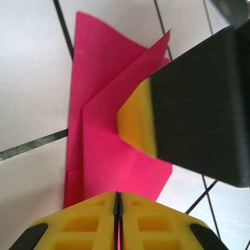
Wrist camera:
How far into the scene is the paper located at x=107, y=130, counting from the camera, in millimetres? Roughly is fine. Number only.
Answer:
130
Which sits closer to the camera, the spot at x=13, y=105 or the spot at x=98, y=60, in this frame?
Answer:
spot at x=13, y=105
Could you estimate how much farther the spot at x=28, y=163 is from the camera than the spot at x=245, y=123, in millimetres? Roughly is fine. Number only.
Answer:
20
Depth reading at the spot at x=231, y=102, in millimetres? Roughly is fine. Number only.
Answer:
74
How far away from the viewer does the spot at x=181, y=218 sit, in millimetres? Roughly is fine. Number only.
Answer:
67
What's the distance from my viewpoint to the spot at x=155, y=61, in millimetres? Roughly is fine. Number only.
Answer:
170
